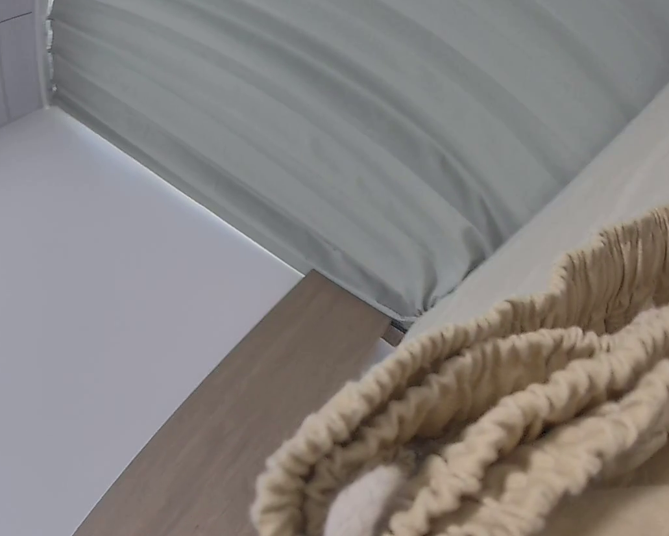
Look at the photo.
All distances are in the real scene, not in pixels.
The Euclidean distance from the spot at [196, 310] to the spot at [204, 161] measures 0.62 metres.
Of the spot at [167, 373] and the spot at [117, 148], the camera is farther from the spot at [117, 148].
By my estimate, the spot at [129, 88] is 1.34 metres from the camera.
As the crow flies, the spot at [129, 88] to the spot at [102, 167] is 0.42 metres.
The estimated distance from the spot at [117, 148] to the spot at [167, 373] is 1.32 metres.
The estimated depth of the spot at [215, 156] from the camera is 1.33 metres.
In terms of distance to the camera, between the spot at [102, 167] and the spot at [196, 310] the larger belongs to the spot at [102, 167].
